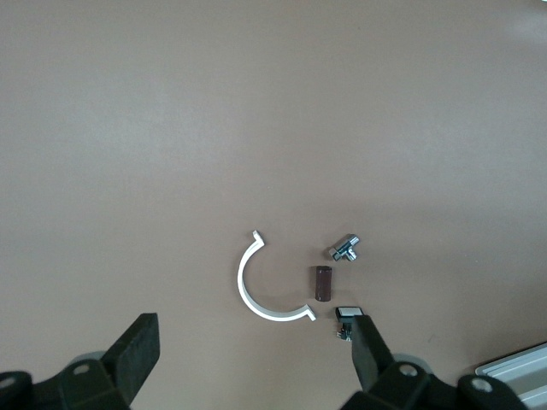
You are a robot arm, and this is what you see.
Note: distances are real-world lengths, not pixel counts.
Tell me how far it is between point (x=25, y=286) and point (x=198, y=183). roughly 377 millimeters
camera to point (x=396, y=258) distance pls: It's about 629 millimeters away.
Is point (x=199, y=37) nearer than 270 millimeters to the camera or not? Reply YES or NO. NO
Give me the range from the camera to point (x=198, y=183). It's roughly 596 millimeters from the lens.
